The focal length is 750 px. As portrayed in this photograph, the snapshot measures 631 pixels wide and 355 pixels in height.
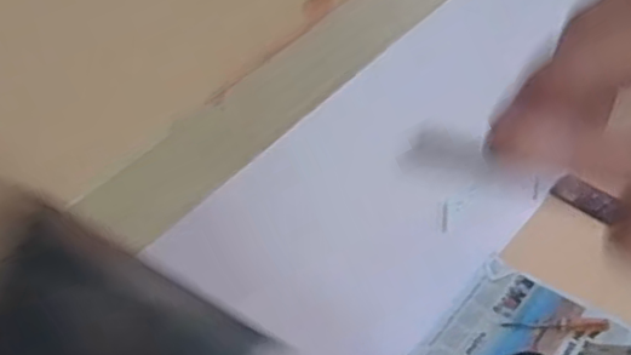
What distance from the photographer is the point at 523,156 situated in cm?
15.9

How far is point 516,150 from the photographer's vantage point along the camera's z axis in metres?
0.160

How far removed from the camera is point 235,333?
178 millimetres

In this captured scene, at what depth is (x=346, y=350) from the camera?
4.406 feet
